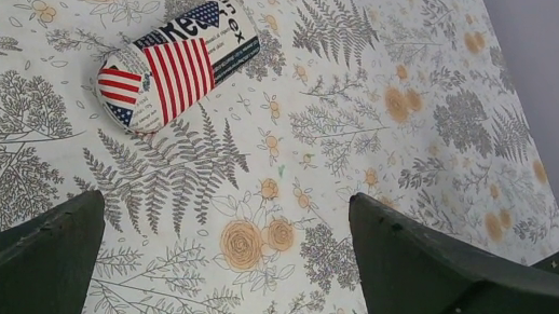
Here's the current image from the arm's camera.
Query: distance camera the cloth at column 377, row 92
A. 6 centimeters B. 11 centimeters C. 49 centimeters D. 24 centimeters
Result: C. 49 centimeters
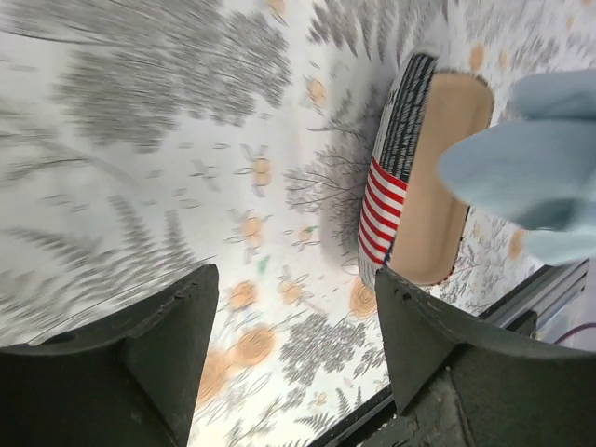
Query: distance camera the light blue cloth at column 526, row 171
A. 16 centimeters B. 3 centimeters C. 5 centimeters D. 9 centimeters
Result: A. 16 centimeters
